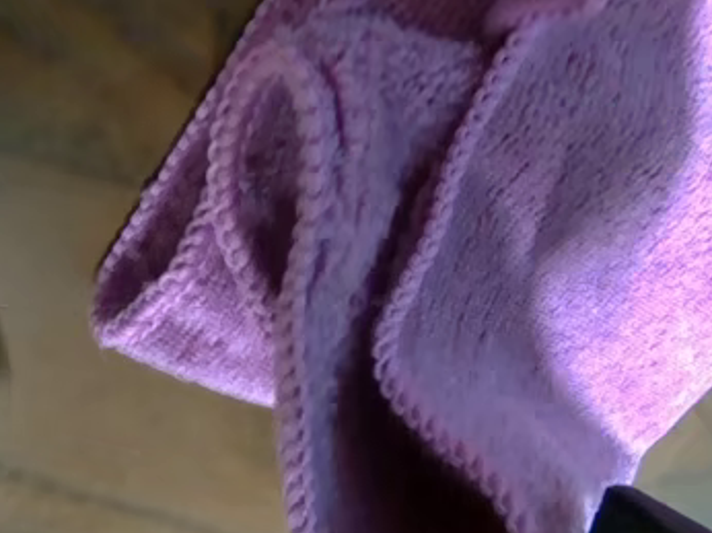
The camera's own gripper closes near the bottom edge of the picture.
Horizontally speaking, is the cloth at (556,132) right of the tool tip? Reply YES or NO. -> YES
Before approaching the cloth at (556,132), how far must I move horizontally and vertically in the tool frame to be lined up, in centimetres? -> right: 4.4; up: 4.7
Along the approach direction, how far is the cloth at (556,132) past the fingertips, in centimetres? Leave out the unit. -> 3.3
